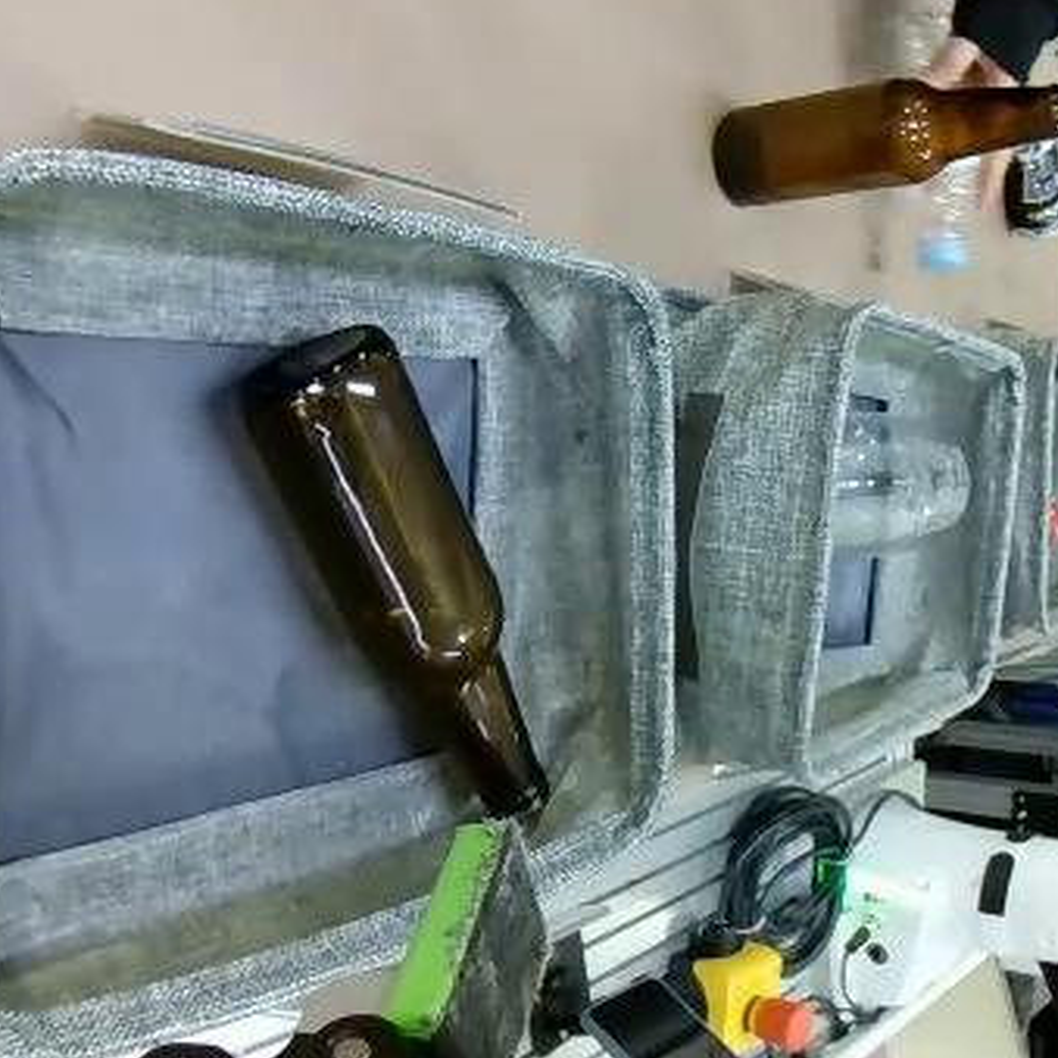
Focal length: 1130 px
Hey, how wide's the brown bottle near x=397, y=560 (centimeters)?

approx. 5.5cm

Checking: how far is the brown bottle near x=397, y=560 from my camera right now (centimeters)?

approx. 37.3cm

